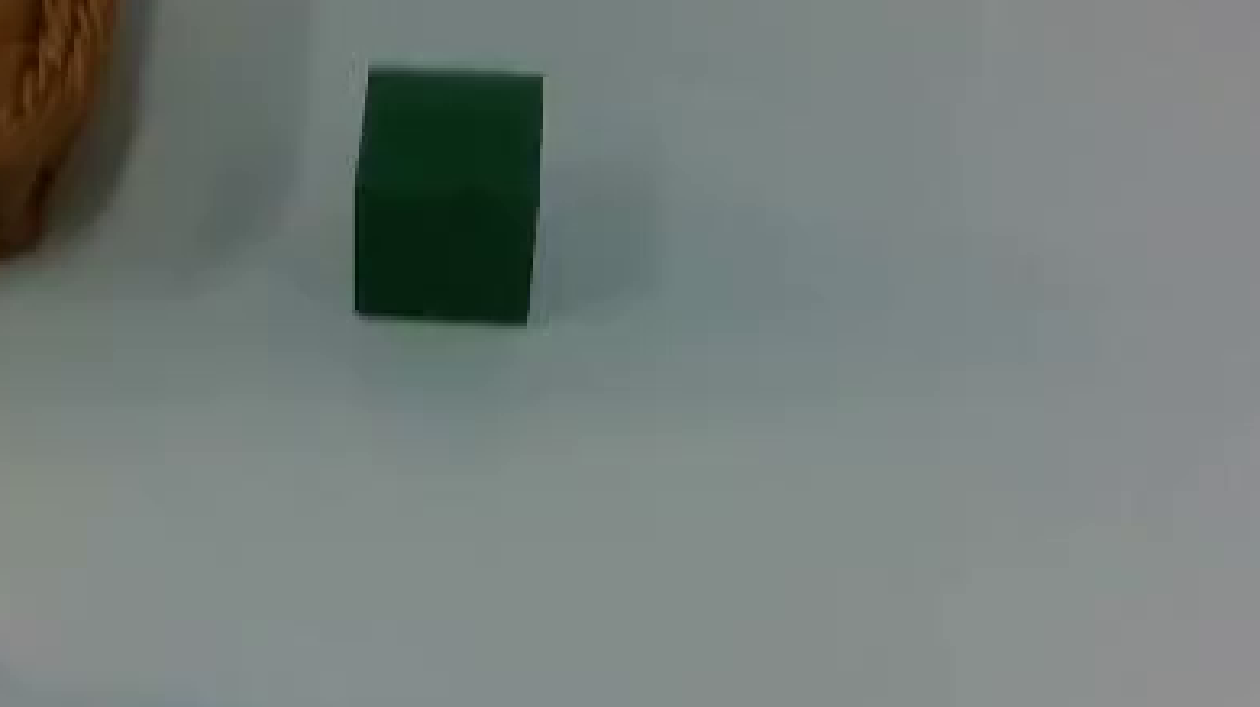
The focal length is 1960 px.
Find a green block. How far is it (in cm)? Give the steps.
Pixel: (447, 156)
Endpoints: (442, 316), (452, 71)
Span in the image = √((452 - 442)² + (316 - 71)²) = 245 px
True span ≈ 6.6 cm
Distance from the camera = focal length × true span / span in the image = 1960 × 6.6 / 245 = 52.8 cm
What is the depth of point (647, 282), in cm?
55.4
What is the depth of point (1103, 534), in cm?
49.3
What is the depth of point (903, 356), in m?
0.533
